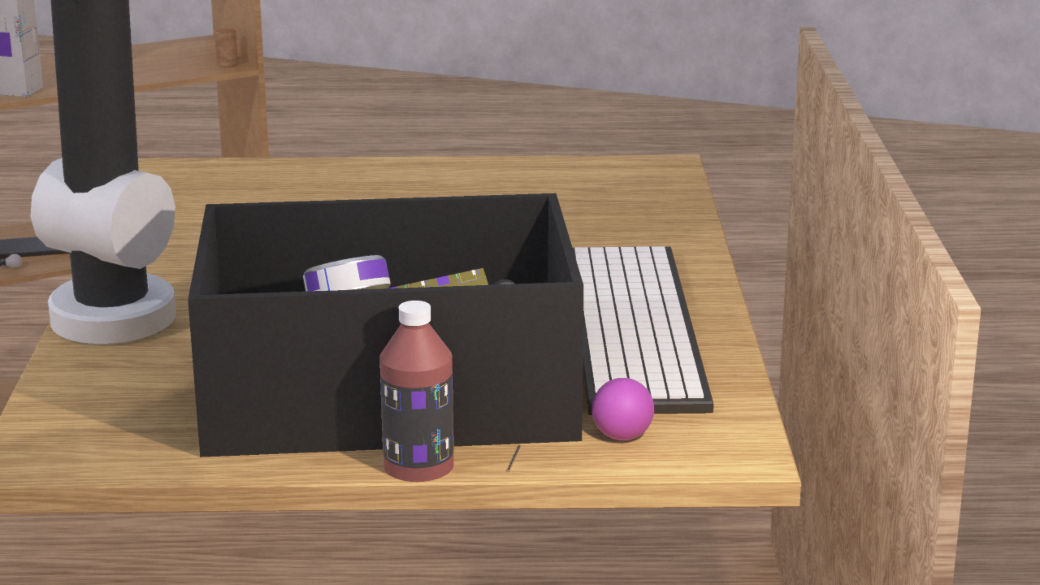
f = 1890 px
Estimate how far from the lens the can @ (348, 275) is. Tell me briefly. 188 cm, roughly.
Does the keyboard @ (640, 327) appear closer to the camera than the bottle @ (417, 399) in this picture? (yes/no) No.
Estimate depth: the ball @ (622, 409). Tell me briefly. Roughly 187 cm from the viewpoint.
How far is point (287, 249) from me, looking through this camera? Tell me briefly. 206 cm.
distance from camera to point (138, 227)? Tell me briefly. Approximately 209 cm.
